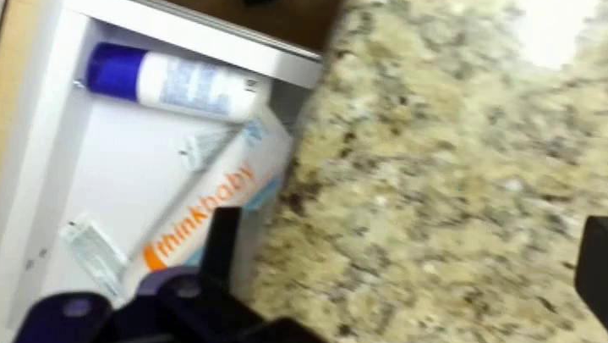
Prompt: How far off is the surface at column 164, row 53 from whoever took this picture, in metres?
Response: 0.396 metres.

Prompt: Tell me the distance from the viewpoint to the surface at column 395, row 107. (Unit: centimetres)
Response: 30.9 centimetres.

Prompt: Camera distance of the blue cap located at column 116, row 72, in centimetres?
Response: 39.6 centimetres.

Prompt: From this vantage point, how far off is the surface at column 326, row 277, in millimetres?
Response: 330 millimetres.

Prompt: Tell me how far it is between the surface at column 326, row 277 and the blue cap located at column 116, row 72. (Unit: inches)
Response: 7.5 inches.

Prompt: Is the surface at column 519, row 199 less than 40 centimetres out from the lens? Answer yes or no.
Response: Yes.

